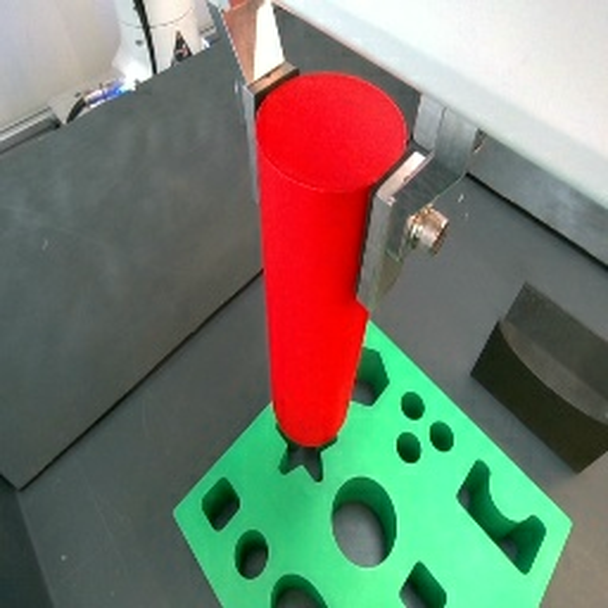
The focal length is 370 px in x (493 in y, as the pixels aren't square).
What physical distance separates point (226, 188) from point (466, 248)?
0.331 metres

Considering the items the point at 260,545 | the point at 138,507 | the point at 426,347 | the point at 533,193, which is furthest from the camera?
the point at 533,193

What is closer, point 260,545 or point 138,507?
point 260,545

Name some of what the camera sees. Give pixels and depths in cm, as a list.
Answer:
- tall bright red cylinder [317, 262]: 13.1 cm

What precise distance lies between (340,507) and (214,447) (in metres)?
0.135

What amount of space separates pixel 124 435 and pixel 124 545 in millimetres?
84

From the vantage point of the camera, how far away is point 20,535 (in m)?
0.335

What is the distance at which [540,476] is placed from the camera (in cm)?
36.5

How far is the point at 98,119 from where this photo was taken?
38.5 centimetres

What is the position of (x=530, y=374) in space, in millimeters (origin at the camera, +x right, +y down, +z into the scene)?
(227, 49, 357)

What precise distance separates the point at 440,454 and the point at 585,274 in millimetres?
330

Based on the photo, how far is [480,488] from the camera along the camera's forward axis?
1.081ft

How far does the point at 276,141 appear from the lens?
0.401 feet

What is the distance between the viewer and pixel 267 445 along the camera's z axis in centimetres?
33.3

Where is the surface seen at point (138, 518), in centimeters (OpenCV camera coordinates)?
(-15.1, 15.3, 35.3)

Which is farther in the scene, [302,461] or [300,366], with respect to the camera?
[302,461]

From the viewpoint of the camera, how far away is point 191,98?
17.06 inches

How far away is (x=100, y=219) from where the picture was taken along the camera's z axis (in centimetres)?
39.0
